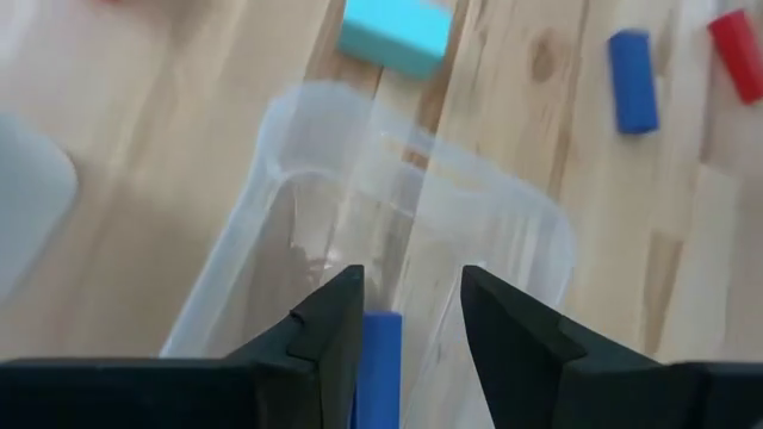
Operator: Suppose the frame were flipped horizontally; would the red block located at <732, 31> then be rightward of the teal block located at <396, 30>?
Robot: No
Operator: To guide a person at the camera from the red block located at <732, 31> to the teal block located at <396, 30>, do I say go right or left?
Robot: Left
